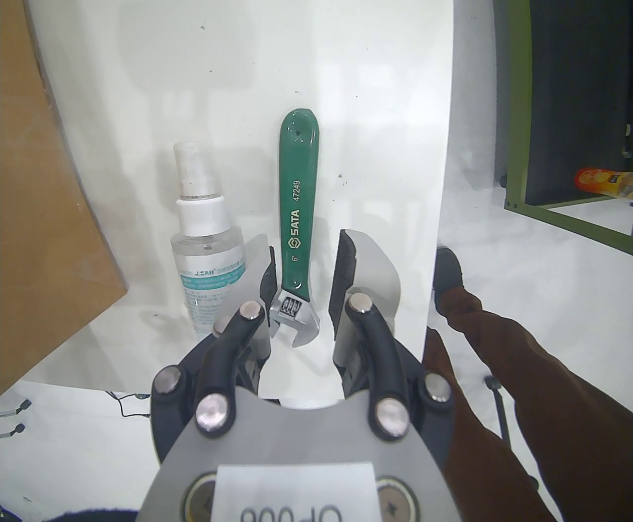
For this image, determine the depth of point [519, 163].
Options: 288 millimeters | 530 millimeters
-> 530 millimeters
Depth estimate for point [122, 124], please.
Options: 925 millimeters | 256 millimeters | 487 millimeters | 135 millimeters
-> 135 millimeters
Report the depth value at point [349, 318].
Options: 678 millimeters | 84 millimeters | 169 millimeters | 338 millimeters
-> 84 millimeters
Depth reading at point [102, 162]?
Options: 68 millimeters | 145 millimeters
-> 145 millimeters
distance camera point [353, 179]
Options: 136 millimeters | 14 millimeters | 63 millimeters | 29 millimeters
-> 136 millimeters
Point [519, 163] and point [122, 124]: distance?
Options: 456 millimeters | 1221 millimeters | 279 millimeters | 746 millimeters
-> 746 millimeters
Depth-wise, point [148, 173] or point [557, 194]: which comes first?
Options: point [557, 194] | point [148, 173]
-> point [148, 173]
